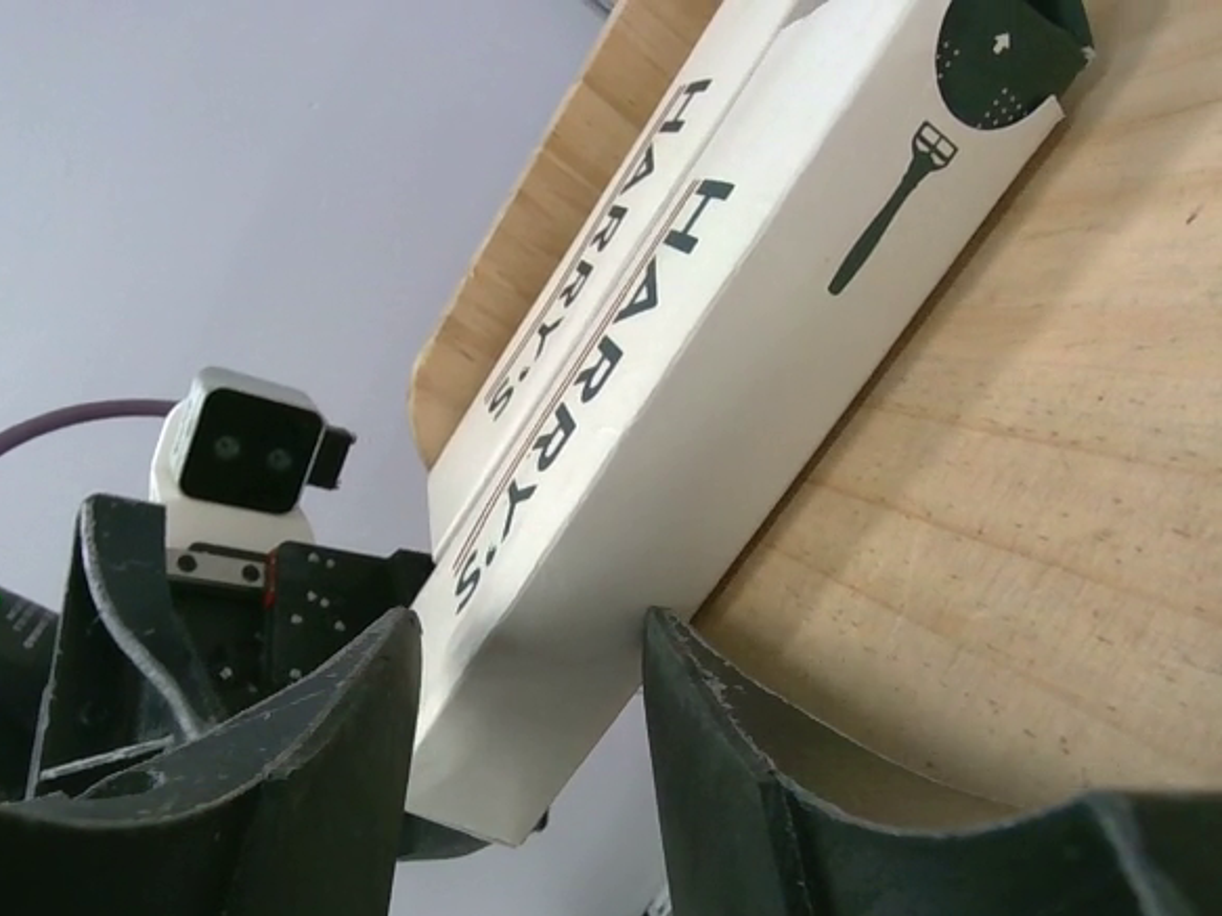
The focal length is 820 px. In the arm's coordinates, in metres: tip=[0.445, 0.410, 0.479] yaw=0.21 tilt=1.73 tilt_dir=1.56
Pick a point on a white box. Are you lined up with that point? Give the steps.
White box: pixel (833, 198)
Spot straight below the gripper: (530, 621)
Offset right in the image: about 0.083 m
Offset up in the image: about 0.017 m
Image right, in the arm's axes = (cos(yaw), sin(yaw)) = (cos(0.21), sin(0.21)) = (0.978, 0.208)
Image up, in the arm's axes = (-sin(yaw), cos(yaw)) = (-0.208, 0.978)
Move = offset right * image right + offset up * image up = 0.083 * (0.978, 0.208) + 0.017 * (-0.208, 0.978) = (0.078, 0.034) m
Goal = tip + move = (0.445, 0.410) + (0.078, 0.034) = (0.523, 0.444) m
Length of the move = sqrt(0.078^2 + 0.034^2) = 0.085 m
Lined up (within 0.02 m)? 0.085 >= 0.02, so no
